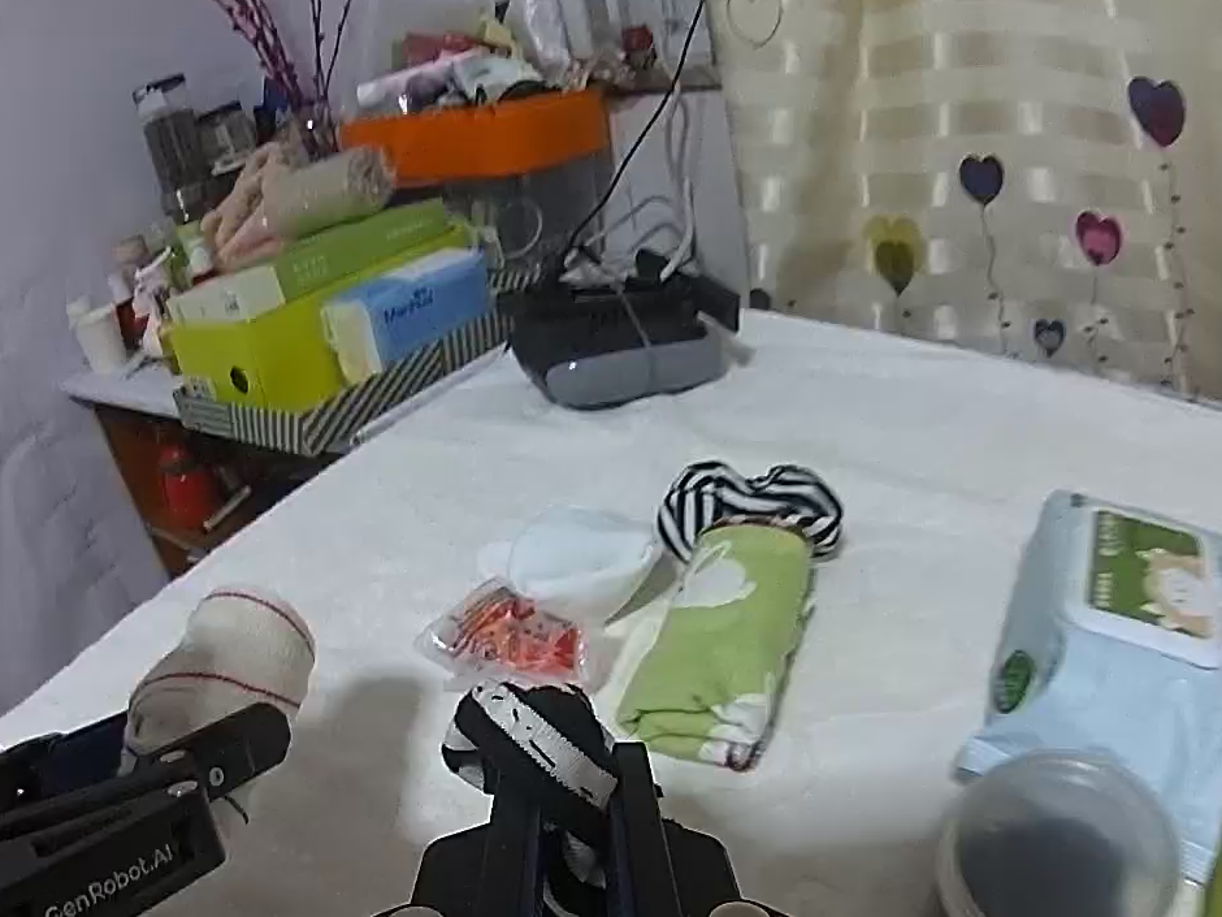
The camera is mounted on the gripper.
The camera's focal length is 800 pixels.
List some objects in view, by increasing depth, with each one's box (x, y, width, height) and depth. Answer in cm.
green rolled towel: [620, 523, 192, 247]; 28.0 cm
red candy packet: [417, 580, 168, 105]; 32.9 cm
white face mask: [478, 506, 181, 124]; 33.4 cm
black electronic device: [508, 254, 232, 154]; 51.7 cm
blue tissue pack: [322, 250, 168, 134]; 59.6 cm
orange plastic basket: [341, 90, 269, 97]; 73.5 cm

